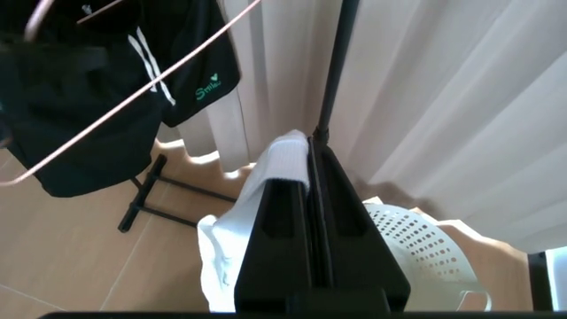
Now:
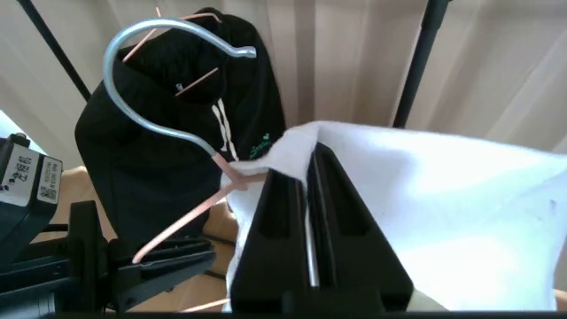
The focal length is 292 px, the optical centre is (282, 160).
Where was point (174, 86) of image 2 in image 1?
[78, 8]
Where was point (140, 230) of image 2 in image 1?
[62, 175]
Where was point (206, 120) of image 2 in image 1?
[123, 53]
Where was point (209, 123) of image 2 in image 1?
[128, 58]
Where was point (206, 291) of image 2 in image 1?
[163, 233]
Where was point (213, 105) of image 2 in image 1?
[130, 37]
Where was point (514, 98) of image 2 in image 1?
[474, 50]
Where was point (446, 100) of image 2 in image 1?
[407, 47]
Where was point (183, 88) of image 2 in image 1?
[91, 12]
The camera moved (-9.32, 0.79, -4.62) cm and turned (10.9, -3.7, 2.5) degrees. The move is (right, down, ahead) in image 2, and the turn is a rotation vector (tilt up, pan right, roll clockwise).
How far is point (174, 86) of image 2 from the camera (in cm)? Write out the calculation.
Match in image 1: (78, 8)
Lens distortion: small
Corrected for the turn = (78, 8) rotated by (-10.9, 3.7, -2.5) degrees = (113, 85)
Parallax in x = 113 − 174 = -61 px
Pixels from centre = 113 − 282 = -169 px
Depth = (focal length × move right − pixels from centre × move ahead) ÷ parallax = (292 × (-9.32) − (-169) × (-4.62)) ÷ (-61) = (-2721.44 − 780.78) ÷ (-61) = -3502.22 ÷ (-61) = 57.4 cm
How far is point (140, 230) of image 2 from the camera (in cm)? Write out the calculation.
Match in image 1: (62, 175)
Lens distortion: small
Corrected for the turn = (62, 175) rotated by (-10.9, 3.7, -2.5) degrees = (86, 239)
Parallax in x = 86 − 140 = -54 px
Pixels from centre = 86 − 282 = -196 px
Depth = (focal length × move right − pixels from centre × move ahead) ÷ parallax = (292 × (-9.32) − (-196) × (-4.62)) ÷ (-54) = (-2721.44 − 905.52) ÷ (-54) = -3626.96 ÷ (-54) = 67.2 cm
